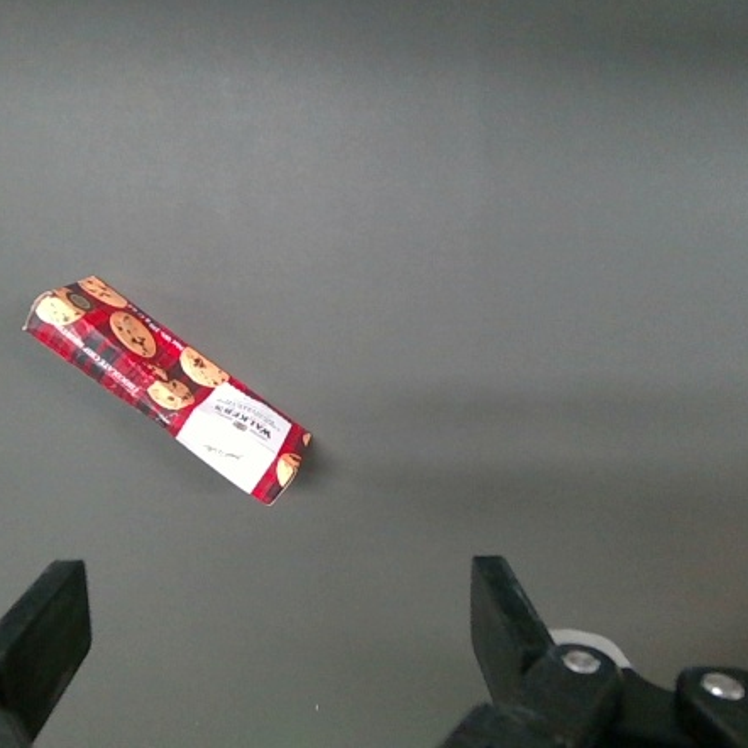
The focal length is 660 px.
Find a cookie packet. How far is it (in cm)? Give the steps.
Position in the image: (83, 320)
Edge pixels: (46, 292), (295, 475)
Span in the image = √((295 - 46)² + (475 - 292)²) = 309 px
Actual span ≈ 23.6 cm
Distance = focal length · actual span / span in the image = 660 · 23.6 / 309 = 50.4 cm
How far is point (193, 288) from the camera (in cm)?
54.0
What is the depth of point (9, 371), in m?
0.551
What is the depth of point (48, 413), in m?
0.557
